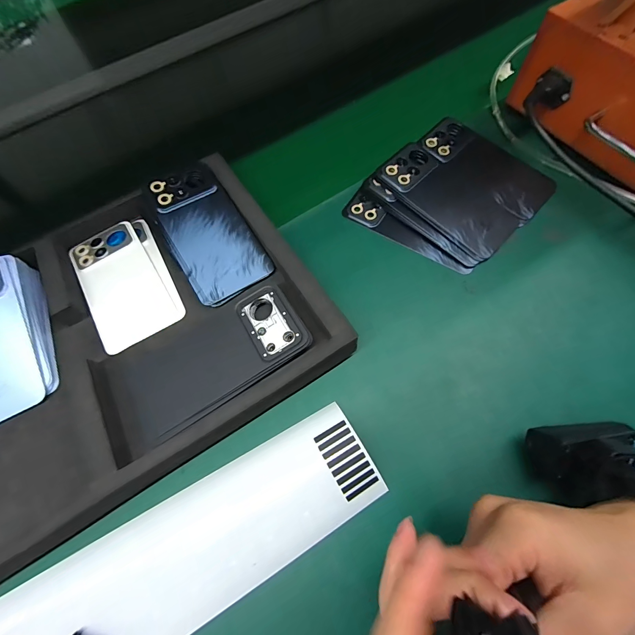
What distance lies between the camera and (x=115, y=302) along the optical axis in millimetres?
334

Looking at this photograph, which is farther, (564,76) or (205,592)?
(564,76)

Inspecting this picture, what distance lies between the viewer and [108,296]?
33.8 centimetres

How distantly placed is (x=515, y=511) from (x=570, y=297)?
0.837 feet

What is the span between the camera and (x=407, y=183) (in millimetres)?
364

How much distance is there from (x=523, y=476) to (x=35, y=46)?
1.207 meters

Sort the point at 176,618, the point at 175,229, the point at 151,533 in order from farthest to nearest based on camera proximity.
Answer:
1. the point at 175,229
2. the point at 151,533
3. the point at 176,618

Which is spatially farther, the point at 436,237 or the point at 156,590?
the point at 436,237

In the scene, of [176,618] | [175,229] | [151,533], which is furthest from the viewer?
[175,229]

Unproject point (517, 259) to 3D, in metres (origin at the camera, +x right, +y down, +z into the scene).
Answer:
(0.211, -0.062, 0.341)

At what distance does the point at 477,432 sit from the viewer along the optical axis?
0.906 ft

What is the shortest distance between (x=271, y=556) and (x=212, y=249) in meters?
0.273

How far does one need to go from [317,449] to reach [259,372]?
0.260 ft

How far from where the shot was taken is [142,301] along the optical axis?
0.332 m

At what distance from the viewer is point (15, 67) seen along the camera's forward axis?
0.751m

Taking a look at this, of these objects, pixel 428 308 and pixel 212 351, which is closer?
pixel 212 351

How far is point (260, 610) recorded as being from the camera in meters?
0.242

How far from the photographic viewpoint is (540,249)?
34.5cm

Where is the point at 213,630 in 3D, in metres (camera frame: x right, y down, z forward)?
(-0.078, 0.234, 0.243)

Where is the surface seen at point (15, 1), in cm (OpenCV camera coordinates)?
(-63.7, -66.7, 68.1)

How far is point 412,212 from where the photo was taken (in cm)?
36.1

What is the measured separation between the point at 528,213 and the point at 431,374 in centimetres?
22.4

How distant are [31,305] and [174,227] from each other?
158 mm
